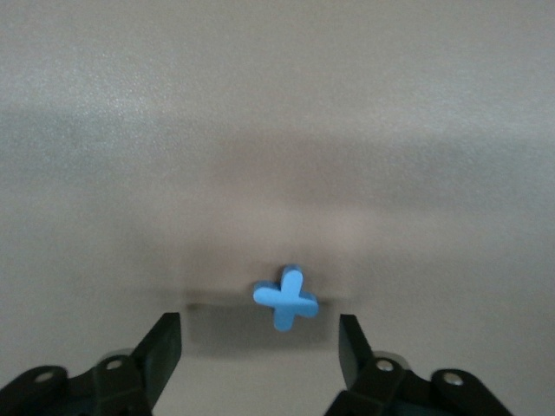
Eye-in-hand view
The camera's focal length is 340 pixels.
Please report the distance between the lens and the blue x-shaped letter located at 286,297. -> Approximately 15.0 cm.
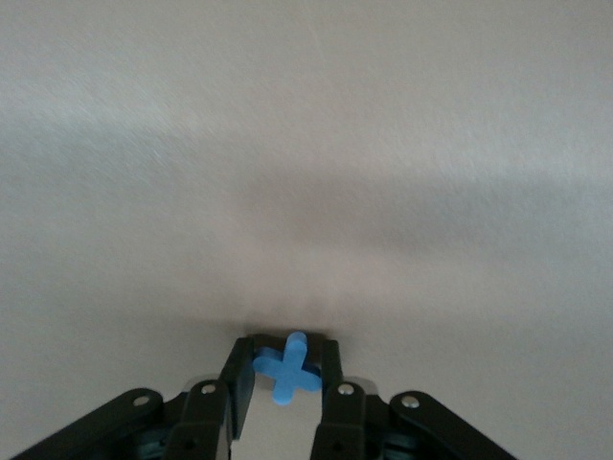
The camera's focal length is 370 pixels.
Please report the distance between the lens and the flat blue cross-shaped letter located at 287,368. -> Approximately 14.7 cm.
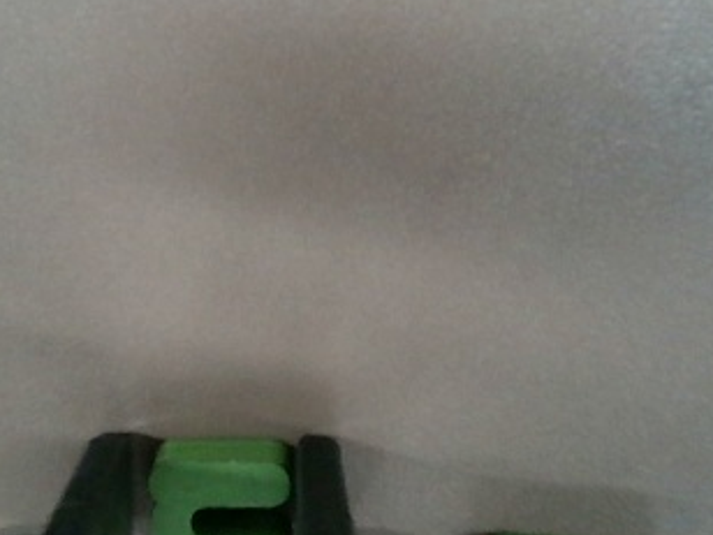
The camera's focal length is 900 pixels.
Please report the distance between the lens and the small green letter located at 218,510. -> Approximately 16.0 cm.
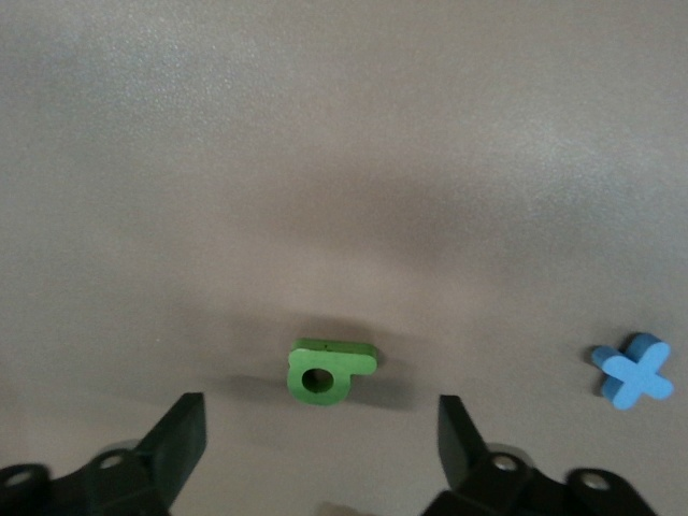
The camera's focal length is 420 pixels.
Please report the distance between the lens and the surface at 101,252. -> Approximately 14.9 cm.
